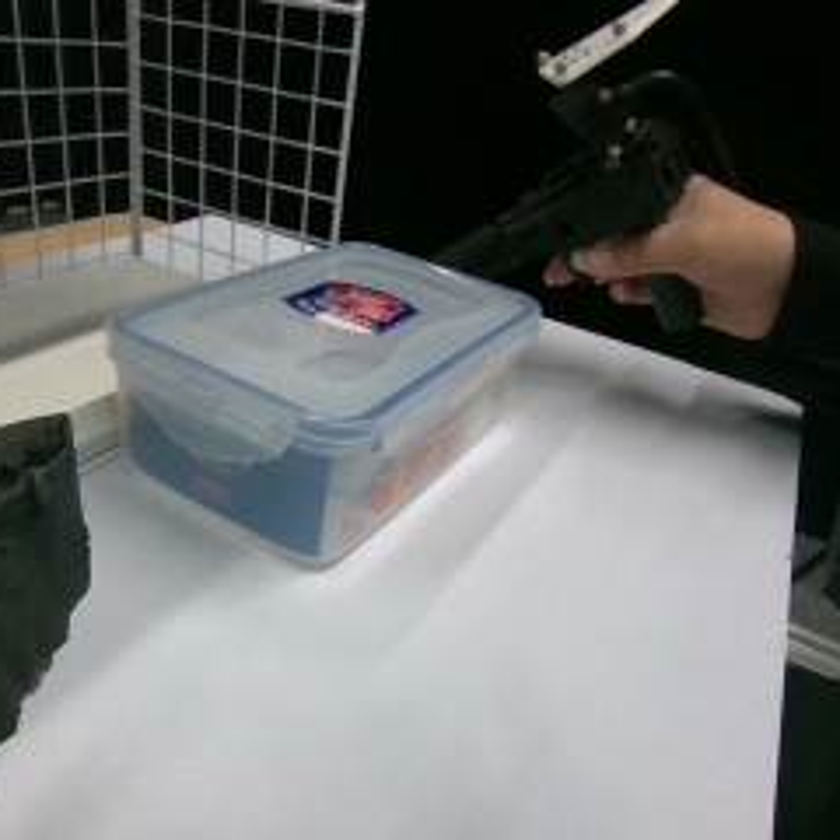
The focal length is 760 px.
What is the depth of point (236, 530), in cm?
30.3
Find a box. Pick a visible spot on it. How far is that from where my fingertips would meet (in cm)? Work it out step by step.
Where the fingertips would meet: pixel (450, 470), depth ≈ 11.4 cm
Box: pixel (327, 397), depth ≈ 27.1 cm
Forward = object depth − fingertip depth = 27.1 − 11.4 = 15.7 cm
Right of the fingertips ≈ -3.0 cm
Down from the fingertips ≈ -1.6 cm
Total distance = √(forward² + right² + down²) = √(15.7² + (-3.0)² + (-1.6)²) = 16.1 cm
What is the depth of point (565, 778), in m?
0.22
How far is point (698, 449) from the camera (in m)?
0.42
